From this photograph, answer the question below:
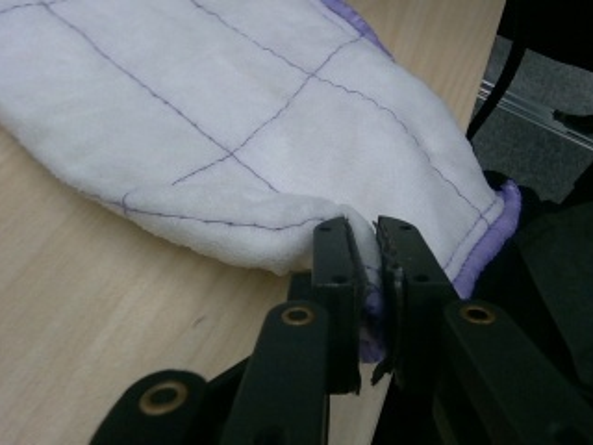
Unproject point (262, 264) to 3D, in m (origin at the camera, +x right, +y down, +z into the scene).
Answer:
(-0.008, 0.010, 0.101)

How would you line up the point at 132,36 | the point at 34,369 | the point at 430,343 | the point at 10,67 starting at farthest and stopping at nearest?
the point at 132,36, the point at 10,67, the point at 34,369, the point at 430,343

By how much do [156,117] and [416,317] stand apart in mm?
98

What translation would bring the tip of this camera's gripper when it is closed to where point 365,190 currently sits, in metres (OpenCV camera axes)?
(0.001, -0.016, 0.005)

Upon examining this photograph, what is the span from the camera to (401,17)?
202mm

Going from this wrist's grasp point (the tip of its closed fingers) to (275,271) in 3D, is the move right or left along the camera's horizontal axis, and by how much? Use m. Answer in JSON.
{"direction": "left", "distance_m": 0.025}

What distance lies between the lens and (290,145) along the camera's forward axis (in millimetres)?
128

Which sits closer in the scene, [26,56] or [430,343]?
[430,343]

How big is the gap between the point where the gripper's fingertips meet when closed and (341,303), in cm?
4.0

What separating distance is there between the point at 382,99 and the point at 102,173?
9.4 cm

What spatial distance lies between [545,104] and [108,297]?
1.396 m

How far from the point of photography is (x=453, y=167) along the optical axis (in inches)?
5.06

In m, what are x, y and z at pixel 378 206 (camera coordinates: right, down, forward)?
(0.024, -0.004, 0.113)

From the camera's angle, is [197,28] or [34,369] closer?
[34,369]

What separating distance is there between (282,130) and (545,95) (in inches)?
54.06

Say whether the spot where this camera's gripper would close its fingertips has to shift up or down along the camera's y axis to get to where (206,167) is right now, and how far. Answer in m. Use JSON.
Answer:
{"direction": "up", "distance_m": 0.022}

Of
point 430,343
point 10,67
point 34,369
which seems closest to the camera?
point 430,343

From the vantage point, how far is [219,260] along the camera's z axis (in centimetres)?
10.7

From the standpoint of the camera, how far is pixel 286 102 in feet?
0.459

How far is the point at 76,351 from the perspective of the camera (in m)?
0.107

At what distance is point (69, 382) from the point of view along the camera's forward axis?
0.340ft

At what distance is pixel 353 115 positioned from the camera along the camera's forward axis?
135mm

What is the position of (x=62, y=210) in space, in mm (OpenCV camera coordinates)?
(-69, -4, 125)

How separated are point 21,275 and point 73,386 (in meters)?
0.034

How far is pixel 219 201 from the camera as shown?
0.107 m

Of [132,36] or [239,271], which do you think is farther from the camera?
[132,36]

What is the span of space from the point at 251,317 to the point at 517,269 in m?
0.199
